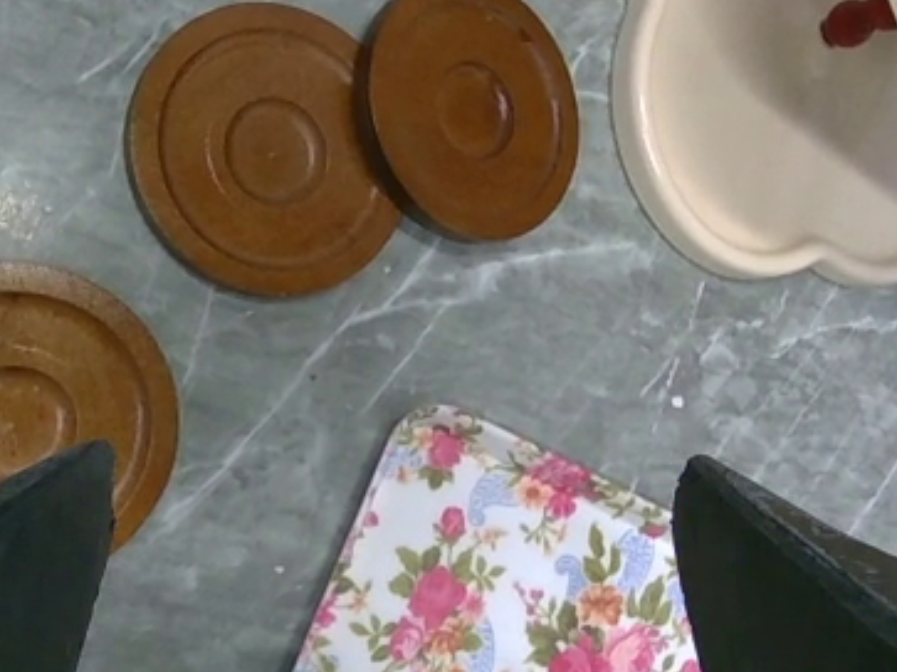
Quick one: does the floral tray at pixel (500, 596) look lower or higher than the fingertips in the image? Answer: Lower.
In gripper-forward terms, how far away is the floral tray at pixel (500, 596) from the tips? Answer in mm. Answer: About 104 mm.
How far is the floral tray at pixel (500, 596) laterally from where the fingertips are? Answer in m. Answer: 0.035 m right.
